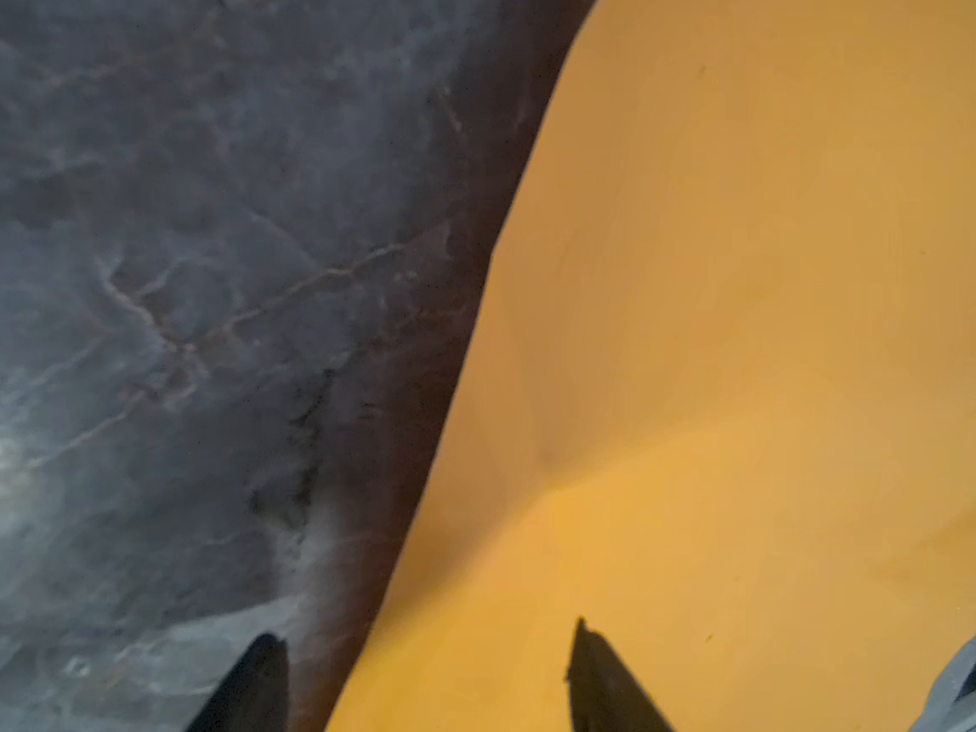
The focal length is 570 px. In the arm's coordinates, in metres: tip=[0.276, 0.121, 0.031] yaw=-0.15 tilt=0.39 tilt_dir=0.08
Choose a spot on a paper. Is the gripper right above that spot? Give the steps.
Paper: pixel (796, 291)
Spot straight below the gripper: (381, 570)
Error right in the image ≈ 0.090 m
Error up in the image ≈ 0.045 m
Image right, in the arm's axes = (cos(yaw), sin(yaw)) = (cos(-0.15), sin(-0.15)) = (0.989, -0.149)
Image up, in the arm's axes = (-sin(yaw), cos(yaw)) = (0.149, 0.989)
Move = error right * image right + error up * image up = 0.090 * (0.989, -0.149) + 0.045 * (0.149, 0.989) = (0.096, 0.031) m
Goal = tip + move = (0.276, 0.121) + (0.096, 0.031) = (0.372, 0.152) m
Length of the move = sqrt(0.096^2 + 0.031^2) = 0.101 m
Lined up (within 0.02 m)? 0.101 >= 0.02, so no
